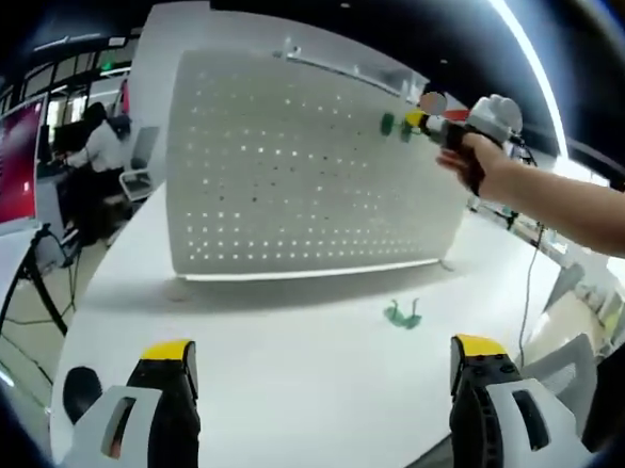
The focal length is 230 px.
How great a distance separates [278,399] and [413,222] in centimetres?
44.9

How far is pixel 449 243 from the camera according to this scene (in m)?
0.60

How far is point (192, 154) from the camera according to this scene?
273 mm

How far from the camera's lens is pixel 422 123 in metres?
0.31

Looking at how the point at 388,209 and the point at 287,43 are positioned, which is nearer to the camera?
the point at 388,209

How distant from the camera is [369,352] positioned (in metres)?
0.30

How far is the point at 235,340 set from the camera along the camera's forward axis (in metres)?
0.28

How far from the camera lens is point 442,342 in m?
0.32

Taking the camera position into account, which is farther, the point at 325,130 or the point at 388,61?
the point at 388,61

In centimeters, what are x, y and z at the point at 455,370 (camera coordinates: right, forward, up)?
(6.5, 7.5, -6.3)

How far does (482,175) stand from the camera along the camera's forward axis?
0.804 ft

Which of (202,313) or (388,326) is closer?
(202,313)

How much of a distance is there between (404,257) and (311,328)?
12.99 inches

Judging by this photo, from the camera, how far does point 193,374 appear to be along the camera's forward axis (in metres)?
0.08

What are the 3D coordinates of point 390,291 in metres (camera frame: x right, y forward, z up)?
(0.164, 0.447, -0.121)

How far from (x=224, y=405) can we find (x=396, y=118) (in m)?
0.50

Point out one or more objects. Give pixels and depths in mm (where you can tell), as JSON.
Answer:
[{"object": "cable", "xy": [528, 283]}, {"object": "green hook", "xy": [388, 124], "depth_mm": 353}, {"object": "red screen", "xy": [10, 166]}, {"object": "person", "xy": [98, 146]}, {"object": "white perforated mounting plate", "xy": [298, 172], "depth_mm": 344}, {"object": "white table", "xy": [298, 380], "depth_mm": 240}]

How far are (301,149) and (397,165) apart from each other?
195mm
